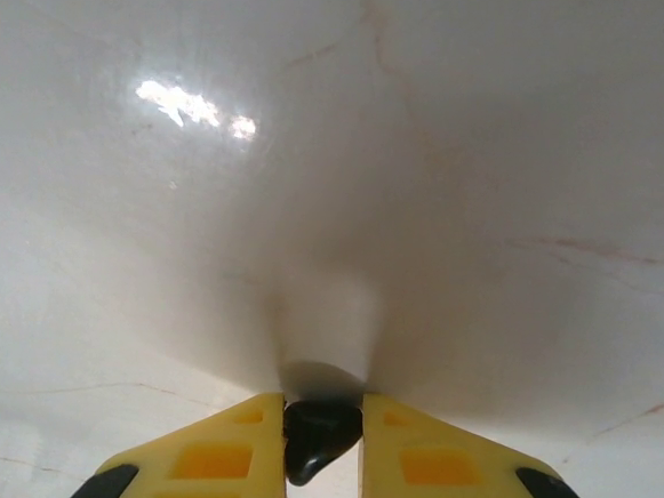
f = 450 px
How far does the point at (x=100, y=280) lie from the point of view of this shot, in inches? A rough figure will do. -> Estimated at 3 inches.
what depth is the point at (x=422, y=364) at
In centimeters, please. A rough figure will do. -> The depth is 8 centimeters.
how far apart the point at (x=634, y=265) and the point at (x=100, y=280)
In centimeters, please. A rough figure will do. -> Around 8 centimeters, point to point.
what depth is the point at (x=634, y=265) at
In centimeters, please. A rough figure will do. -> Roughly 6 centimeters.
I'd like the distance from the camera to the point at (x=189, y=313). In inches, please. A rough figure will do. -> The depth is 3 inches.
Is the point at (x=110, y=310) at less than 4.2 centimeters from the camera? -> No
